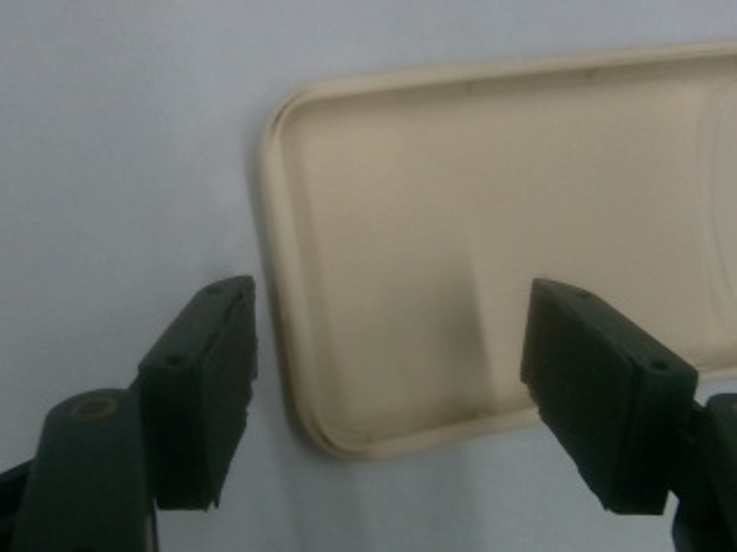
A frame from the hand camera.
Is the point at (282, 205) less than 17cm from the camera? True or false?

True.

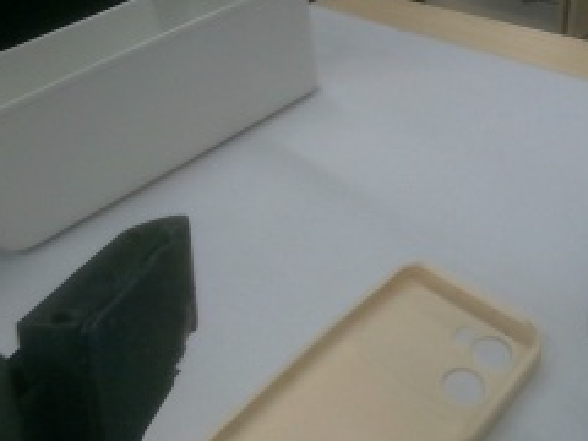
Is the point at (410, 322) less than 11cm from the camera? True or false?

False.

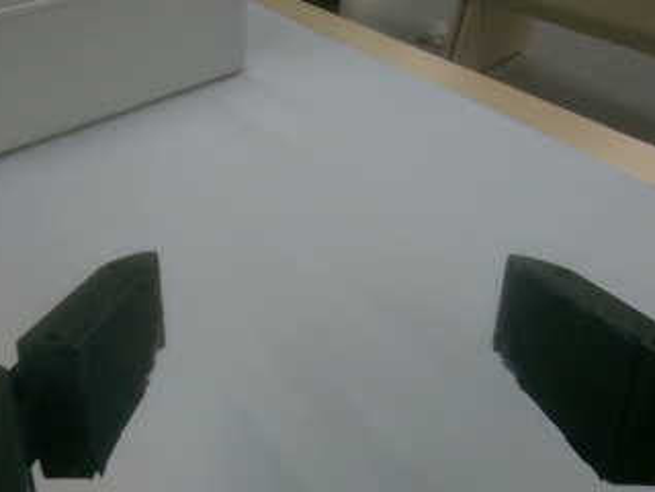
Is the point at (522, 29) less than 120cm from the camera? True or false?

False.

